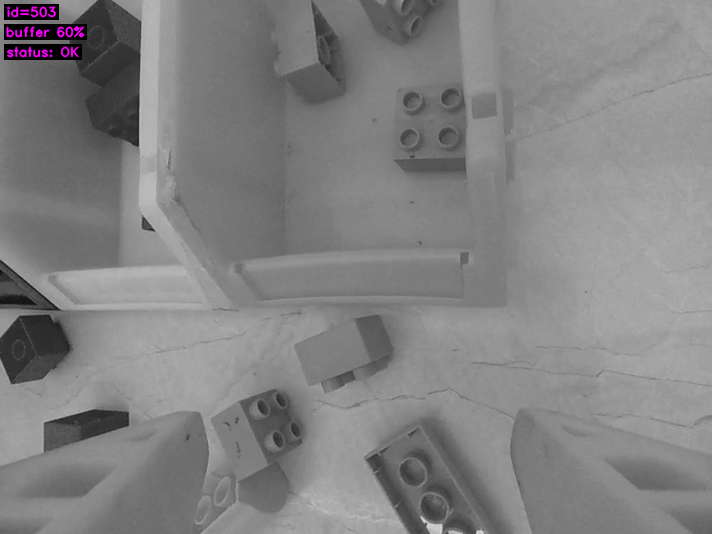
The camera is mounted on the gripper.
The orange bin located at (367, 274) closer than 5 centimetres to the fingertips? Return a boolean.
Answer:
False
